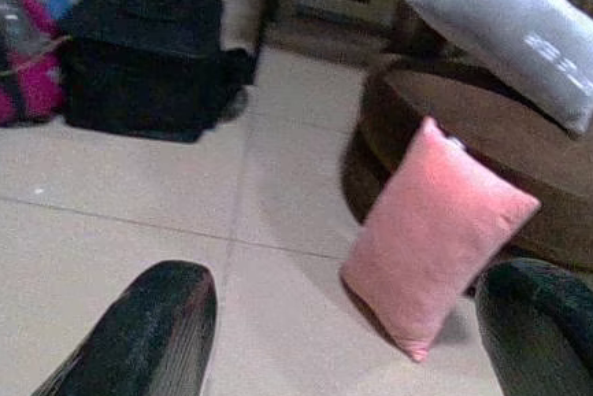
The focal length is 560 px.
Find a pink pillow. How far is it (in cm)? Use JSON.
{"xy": [444, 214], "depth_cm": 92.2}
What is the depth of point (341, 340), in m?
1.04
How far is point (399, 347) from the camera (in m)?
1.06
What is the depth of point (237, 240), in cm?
117.1
